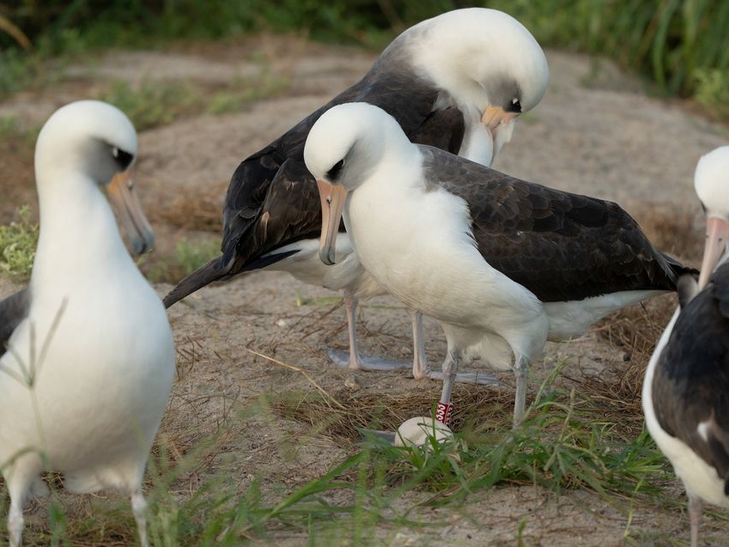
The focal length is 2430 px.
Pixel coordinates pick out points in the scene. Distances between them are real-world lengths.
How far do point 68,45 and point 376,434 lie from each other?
14624 millimetres

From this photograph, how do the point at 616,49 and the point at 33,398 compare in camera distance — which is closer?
the point at 33,398

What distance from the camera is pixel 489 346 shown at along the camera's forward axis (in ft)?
33.3

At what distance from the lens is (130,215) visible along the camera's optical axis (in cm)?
755

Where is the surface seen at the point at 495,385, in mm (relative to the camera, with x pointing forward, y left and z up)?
(11427, -617, -529)

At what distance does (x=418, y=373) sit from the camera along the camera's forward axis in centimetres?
1157

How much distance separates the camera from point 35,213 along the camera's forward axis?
52.4ft

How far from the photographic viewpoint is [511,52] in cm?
1195

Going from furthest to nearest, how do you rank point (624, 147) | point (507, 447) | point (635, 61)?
point (635, 61) > point (624, 147) > point (507, 447)

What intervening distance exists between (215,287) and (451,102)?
2149 millimetres

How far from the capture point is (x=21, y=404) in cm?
726

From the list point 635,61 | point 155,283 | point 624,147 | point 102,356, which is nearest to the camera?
point 102,356

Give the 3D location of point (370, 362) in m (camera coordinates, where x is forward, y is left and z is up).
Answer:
(11.84, -0.03, -0.43)

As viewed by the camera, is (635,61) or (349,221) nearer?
(349,221)

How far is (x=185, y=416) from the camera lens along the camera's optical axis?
10144 mm

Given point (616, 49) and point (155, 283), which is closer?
point (155, 283)

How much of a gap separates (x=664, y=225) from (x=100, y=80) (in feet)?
26.4

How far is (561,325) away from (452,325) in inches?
17.7

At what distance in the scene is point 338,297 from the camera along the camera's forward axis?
13180mm

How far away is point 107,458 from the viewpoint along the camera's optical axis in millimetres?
7715

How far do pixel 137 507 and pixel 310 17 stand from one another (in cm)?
1887

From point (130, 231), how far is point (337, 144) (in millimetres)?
1562

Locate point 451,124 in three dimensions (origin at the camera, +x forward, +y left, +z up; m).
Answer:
(11.86, -0.42, 0.73)
